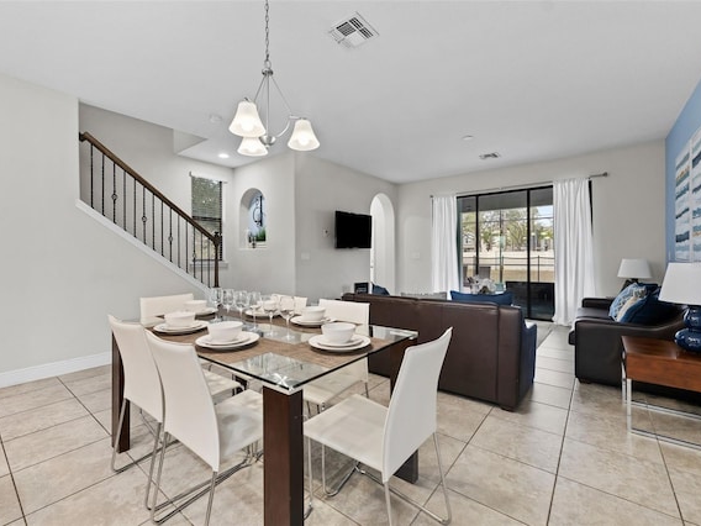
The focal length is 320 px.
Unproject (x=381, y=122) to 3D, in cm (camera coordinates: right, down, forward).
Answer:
(38, -171, 397)

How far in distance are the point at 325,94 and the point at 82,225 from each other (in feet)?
9.36

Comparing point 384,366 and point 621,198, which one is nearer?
point 384,366

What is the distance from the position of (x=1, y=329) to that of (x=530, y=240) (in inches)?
287

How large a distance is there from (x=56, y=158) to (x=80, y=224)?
0.67m

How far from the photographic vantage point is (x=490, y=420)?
95.0 inches

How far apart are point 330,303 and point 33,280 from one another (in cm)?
297

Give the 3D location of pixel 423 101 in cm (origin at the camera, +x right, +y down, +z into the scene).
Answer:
(77, -169, 344)

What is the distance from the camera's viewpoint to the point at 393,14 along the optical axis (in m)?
2.18

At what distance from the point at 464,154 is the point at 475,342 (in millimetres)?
3620

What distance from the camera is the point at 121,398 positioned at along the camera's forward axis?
201 centimetres

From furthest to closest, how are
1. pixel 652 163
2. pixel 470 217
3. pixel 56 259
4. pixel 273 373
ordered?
pixel 470 217 → pixel 652 163 → pixel 56 259 → pixel 273 373

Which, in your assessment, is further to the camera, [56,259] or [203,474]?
[56,259]

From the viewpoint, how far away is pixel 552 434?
7.35 feet

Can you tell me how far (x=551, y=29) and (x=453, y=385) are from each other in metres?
2.80

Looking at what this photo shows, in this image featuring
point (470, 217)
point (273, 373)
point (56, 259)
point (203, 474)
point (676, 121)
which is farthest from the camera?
point (470, 217)

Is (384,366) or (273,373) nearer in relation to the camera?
(273,373)

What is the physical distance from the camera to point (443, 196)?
22.1 ft

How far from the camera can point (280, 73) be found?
285cm

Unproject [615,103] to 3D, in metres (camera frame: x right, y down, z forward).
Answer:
(2.80, -1.70, 3.53)

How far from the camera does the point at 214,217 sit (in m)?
5.83

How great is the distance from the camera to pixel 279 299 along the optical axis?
231 centimetres

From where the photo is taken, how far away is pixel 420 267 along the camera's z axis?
7.11 metres
